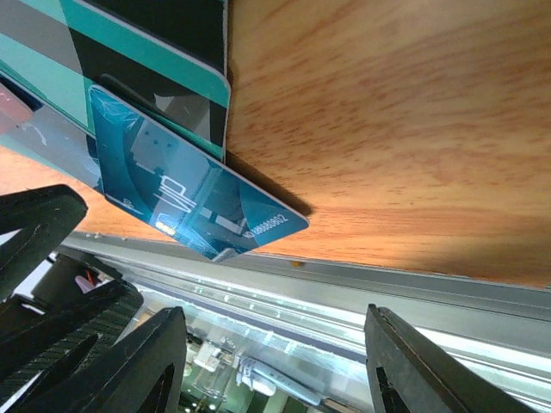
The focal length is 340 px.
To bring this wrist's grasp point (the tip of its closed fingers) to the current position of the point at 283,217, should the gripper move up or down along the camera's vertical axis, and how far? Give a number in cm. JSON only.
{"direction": "up", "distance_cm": 3.1}

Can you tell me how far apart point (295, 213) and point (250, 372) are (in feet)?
1.680

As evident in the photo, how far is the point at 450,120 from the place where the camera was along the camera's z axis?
0.139ft

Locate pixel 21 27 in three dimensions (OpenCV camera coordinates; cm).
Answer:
(-4.7, -3.3, 6.2)

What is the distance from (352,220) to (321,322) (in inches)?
3.81

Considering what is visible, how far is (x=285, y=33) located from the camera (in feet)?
0.138

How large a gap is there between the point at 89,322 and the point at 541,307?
121 mm

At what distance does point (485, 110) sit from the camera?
0.128 ft

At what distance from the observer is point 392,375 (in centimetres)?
7.9

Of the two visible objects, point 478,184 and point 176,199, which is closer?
point 478,184

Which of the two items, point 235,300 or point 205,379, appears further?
point 205,379

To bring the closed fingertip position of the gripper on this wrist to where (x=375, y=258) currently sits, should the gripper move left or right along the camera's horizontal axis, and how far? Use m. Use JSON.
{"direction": "right", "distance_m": 0.025}

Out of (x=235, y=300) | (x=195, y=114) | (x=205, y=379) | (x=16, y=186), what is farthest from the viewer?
(x=205, y=379)

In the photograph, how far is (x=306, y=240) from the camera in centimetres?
9.3

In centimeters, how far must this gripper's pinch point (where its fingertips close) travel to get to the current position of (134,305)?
4.5

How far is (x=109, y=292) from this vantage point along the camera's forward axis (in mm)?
97

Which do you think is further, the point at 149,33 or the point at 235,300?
the point at 235,300

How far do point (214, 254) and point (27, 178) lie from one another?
0.137 meters

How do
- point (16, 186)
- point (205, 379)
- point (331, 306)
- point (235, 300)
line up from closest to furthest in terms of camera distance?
point (331, 306), point (235, 300), point (16, 186), point (205, 379)

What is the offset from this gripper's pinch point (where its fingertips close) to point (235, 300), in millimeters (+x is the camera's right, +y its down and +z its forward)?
(-24, 26, 113)

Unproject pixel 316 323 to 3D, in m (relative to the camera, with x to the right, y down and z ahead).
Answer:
(0.021, 0.057, 0.161)

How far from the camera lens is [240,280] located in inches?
6.81

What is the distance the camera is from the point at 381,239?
0.075 metres

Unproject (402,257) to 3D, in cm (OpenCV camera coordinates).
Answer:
(3.0, 1.2, 7.7)

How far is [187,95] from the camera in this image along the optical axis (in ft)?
0.191

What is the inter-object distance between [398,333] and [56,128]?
10.5 centimetres

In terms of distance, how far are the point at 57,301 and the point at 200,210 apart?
0.428 meters
